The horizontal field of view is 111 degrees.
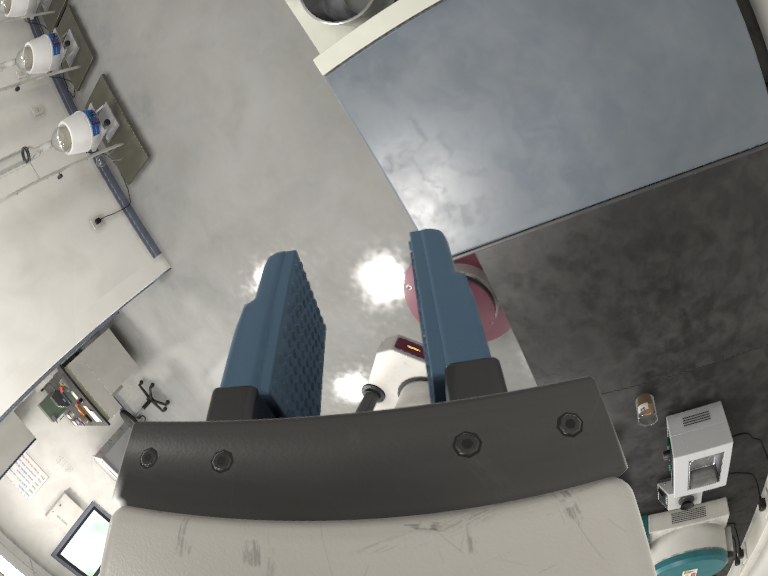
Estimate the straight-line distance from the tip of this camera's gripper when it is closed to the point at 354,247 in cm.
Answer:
177.4

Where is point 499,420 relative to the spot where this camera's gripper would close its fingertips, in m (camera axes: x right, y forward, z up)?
(0.026, -0.070, -0.023)

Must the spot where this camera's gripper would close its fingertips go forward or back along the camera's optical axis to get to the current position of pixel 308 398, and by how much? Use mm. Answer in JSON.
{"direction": "back", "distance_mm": 22}

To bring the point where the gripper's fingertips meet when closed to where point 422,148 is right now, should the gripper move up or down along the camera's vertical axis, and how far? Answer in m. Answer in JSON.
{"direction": "up", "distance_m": 0.169}

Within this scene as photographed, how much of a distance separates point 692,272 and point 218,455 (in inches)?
35.59

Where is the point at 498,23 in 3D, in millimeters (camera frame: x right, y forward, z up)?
(124, 349, 286)

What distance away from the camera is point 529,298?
2.728 feet

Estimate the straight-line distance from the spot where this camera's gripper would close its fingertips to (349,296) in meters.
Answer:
1.945

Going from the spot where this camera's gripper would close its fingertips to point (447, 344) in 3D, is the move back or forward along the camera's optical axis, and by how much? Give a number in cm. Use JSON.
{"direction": "back", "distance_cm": 4.8}

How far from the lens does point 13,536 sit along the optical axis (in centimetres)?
269.0

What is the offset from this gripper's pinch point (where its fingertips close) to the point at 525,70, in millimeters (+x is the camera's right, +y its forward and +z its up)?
(162, 237, 237)

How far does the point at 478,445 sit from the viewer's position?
0.059m

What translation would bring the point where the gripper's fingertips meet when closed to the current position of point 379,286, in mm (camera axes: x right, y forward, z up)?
(-16, 1834, 6)

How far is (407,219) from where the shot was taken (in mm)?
1715

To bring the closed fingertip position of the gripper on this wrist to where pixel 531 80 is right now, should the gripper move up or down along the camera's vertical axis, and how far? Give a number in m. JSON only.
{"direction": "up", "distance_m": 0.227}

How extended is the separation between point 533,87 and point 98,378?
3999 millimetres

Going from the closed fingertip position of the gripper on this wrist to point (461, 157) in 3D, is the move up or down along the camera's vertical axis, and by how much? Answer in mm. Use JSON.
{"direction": "up", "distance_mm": 155}

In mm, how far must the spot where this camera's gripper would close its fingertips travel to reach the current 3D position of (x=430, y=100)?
370

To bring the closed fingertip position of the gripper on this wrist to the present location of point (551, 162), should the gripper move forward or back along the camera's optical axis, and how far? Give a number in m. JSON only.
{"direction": "forward", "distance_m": 0.283}

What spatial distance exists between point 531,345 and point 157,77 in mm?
2214
